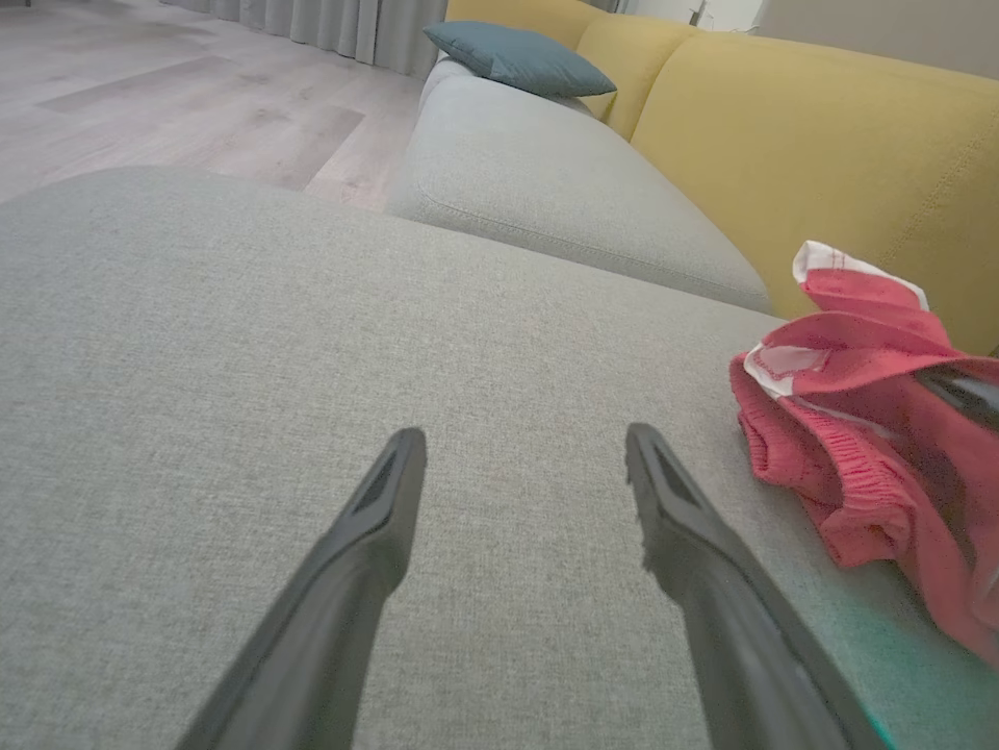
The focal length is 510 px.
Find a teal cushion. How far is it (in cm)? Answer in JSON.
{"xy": [522, 58], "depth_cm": 151.3}
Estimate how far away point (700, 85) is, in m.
1.203
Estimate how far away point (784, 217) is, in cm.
81.8
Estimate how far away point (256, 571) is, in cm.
16.7
